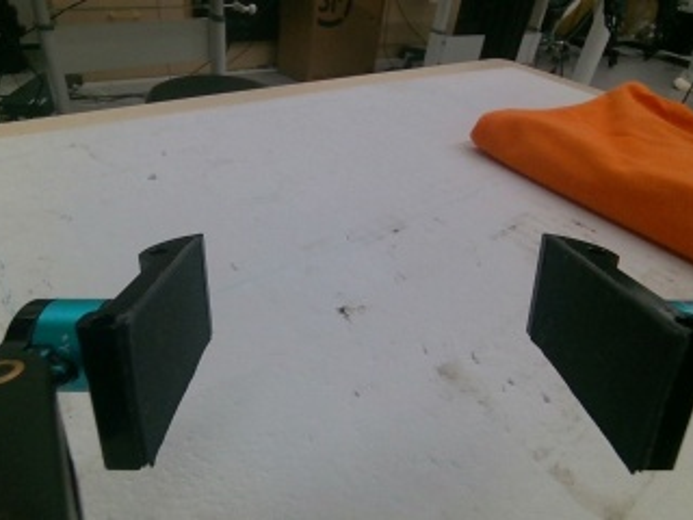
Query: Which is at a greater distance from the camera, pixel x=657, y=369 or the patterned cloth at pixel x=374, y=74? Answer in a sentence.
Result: I can't find the patterned cloth in this picture.
